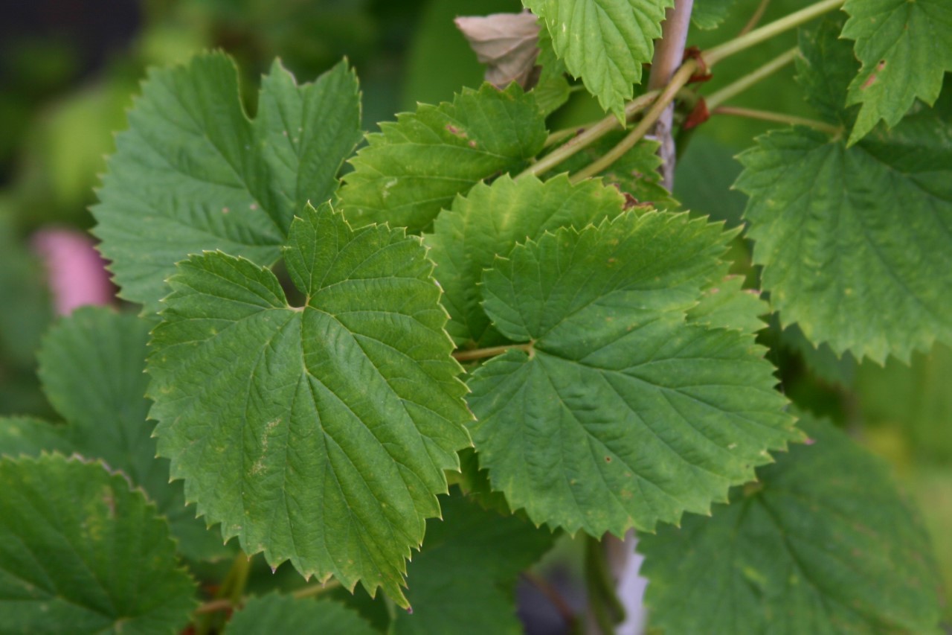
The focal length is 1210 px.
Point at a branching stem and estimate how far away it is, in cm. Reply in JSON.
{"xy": [778, 118], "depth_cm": 34.7}
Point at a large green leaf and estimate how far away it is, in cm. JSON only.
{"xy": [313, 399], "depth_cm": 29.1}
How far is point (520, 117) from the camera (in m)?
0.315
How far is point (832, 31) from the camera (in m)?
0.333
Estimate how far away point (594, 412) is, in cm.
30.9
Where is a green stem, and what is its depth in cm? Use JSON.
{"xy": [588, 136], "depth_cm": 31.6}
